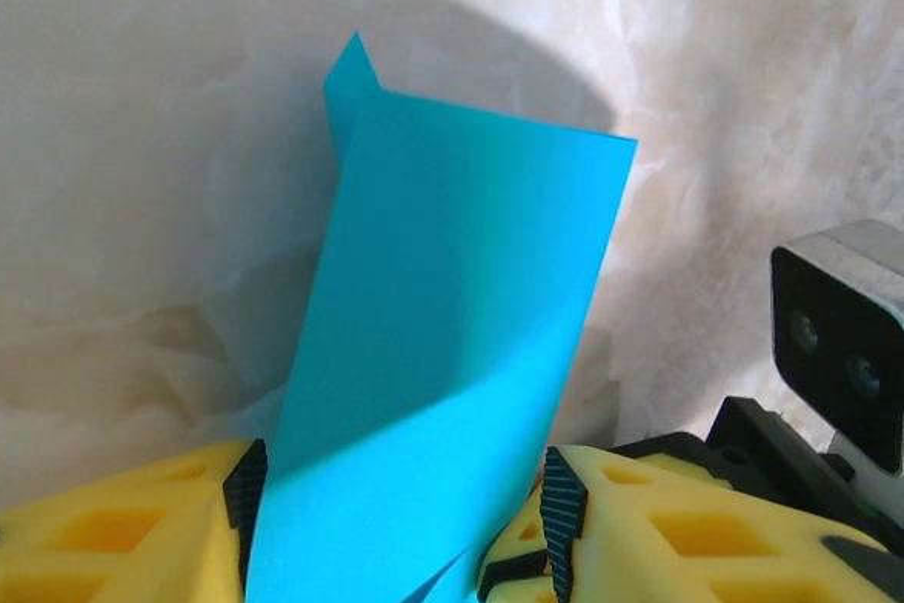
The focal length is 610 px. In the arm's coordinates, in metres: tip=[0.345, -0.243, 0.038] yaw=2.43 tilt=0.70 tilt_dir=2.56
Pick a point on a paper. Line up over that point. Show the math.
Paper: at (366, 516)
Going straight down, the gripper lands at: (377, 447)
Error right in the picture ≈ -0.002 m
Error up in the picture ≈ -0.015 m
Picture right, in the arm's axes = (cos(yaw), sin(yaw)) = (cos(2.43), sin(2.43)) = (-0.757, 0.653)
Picture up, in the arm's axes = (-sin(yaw), cos(yaw)) = (-0.653, -0.757)
Move = error right × picture right + error up × picture up = -0.002 × (-0.757, 0.653) + (-0.015) × (-0.653, -0.757) = (0.011, 0.010) m
New position = tip + move = (0.345, -0.243) + (0.011, 0.010) = (0.356, -0.233) m
Distance to move = √(0.011² + 0.010²) = 0.015 m
Lined up before the move (within 0.02 m)? 0.015 < 0.02, so yes
